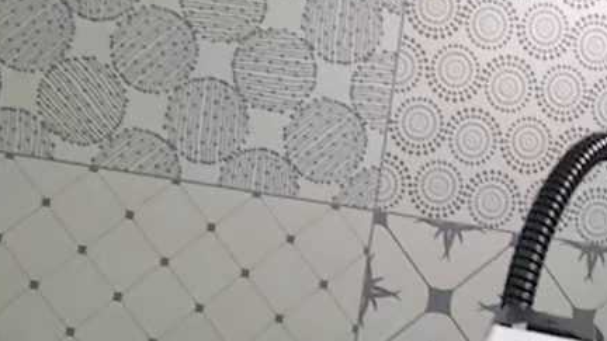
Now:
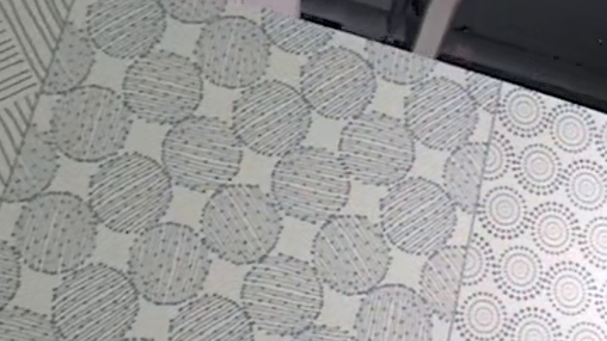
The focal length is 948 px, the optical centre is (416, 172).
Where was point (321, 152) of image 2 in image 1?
out of view
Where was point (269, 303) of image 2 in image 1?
[210, 10]
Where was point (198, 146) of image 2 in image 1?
out of view
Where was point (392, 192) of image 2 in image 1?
out of view
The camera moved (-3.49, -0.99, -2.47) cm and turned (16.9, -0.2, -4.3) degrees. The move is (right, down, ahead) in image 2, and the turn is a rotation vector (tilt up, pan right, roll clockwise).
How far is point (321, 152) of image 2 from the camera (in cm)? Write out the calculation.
In image 1: out of view, so can't triangulate
Depth by eye ≈ 77.1 cm
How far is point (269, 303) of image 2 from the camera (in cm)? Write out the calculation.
In image 1: (210, 10)
Lens distortion: small, but non-square pixels can throw off triangulation
Depth by eye ≈ 73.4 cm
